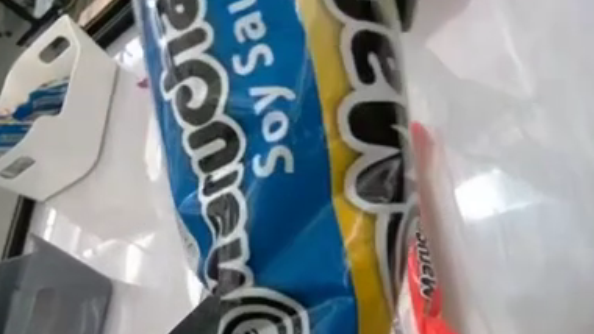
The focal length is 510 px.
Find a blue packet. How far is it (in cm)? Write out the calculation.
Position in the image: (268, 180)
Edge pixels: (182, 236), (414, 192)
Size in pixels = √((414 − 182)² + (236 − 192)²) = 236 px
Actual size ≈ 3.0 cm
Distance from the camera = focal length × actual size ÷ size in pixels = 510 × 3.0 ÷ 236 = 6.5 cm
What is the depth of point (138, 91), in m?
0.578
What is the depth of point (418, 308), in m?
0.220
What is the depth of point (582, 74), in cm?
23.8
